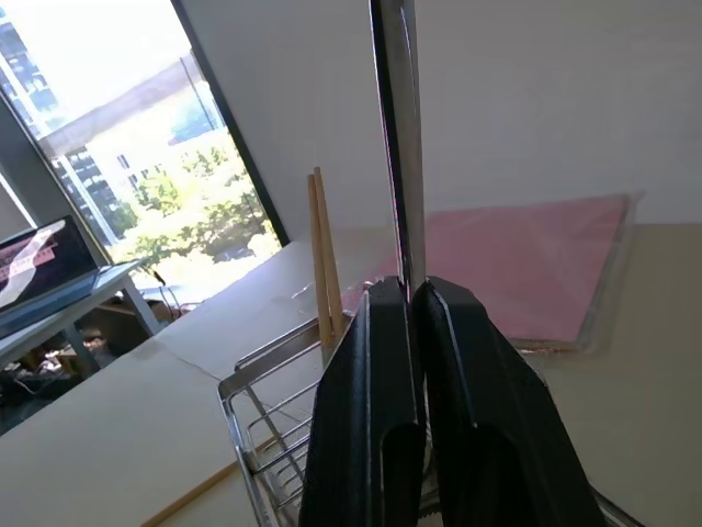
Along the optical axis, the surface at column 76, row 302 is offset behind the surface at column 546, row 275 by 29 in.
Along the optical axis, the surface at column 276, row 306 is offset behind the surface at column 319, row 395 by 23 in.
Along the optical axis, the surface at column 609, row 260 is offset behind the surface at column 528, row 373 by 13 in.
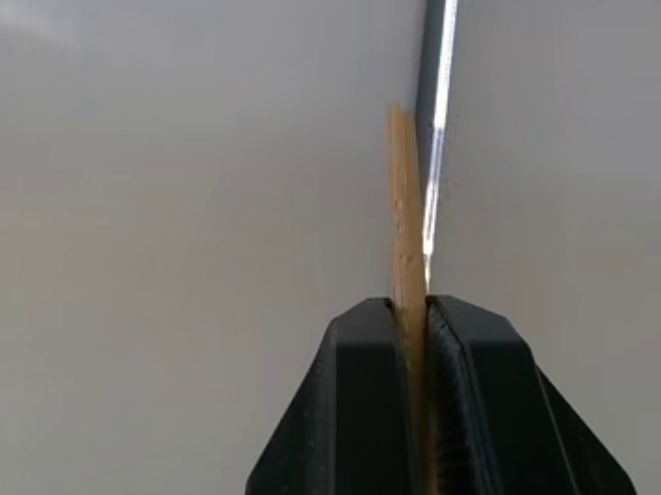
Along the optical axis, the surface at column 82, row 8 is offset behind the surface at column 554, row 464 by 18 in.
